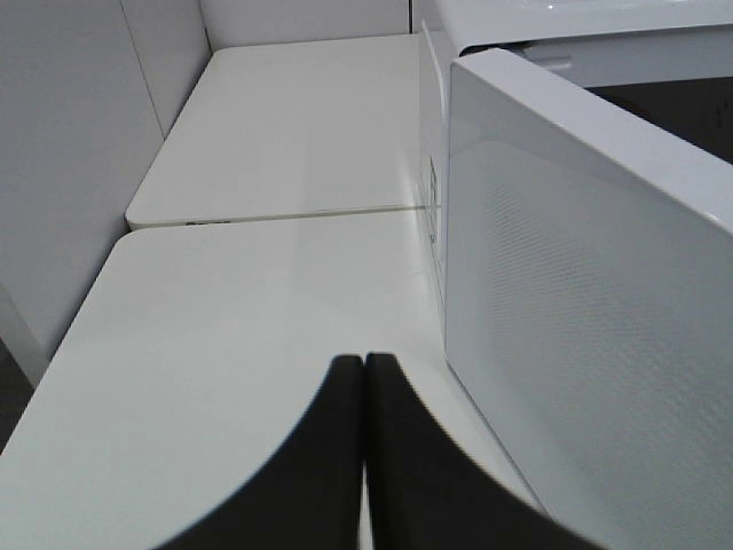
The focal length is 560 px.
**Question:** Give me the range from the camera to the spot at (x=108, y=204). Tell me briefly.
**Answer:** Somewhere near 24.8 inches.

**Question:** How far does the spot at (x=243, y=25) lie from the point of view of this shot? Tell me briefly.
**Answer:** Close to 41.9 inches.

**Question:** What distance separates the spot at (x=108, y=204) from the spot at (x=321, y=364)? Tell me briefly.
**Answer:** roughly 13.2 inches

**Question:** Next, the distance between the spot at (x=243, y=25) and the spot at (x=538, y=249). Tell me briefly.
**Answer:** Straight line: 37.4 inches.

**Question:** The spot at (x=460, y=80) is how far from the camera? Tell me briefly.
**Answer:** Depth: 11.8 inches.

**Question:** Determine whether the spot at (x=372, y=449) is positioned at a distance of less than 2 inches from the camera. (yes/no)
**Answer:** no

